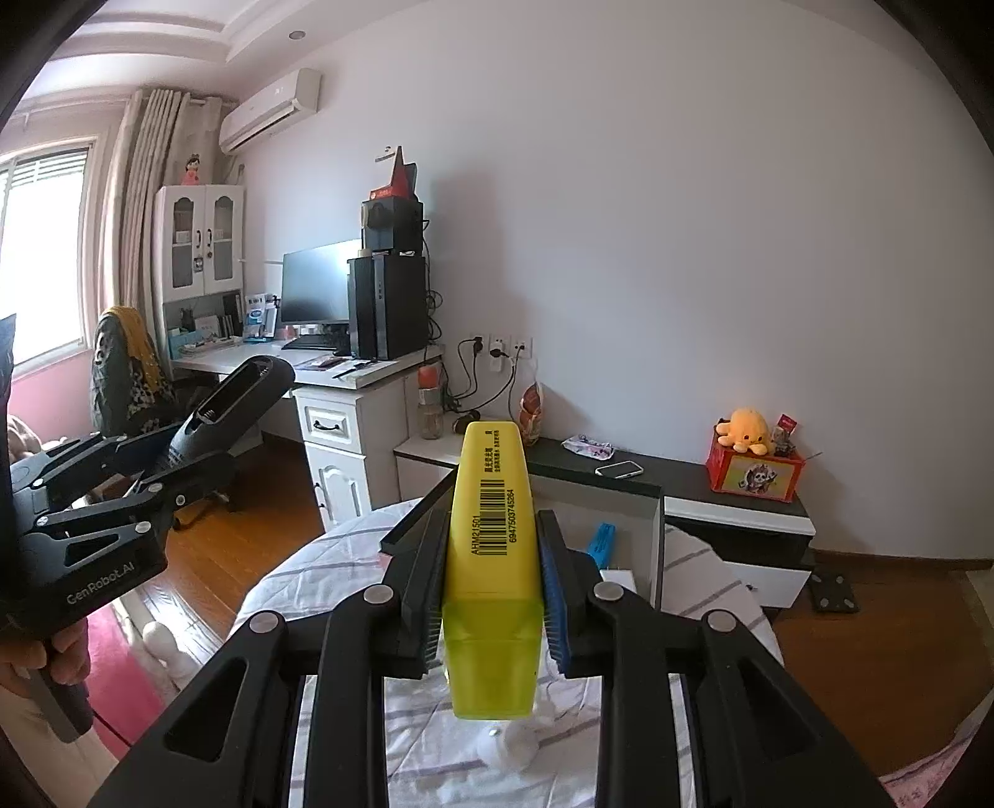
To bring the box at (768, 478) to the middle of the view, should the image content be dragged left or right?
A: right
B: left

B

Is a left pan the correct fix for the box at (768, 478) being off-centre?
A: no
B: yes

A

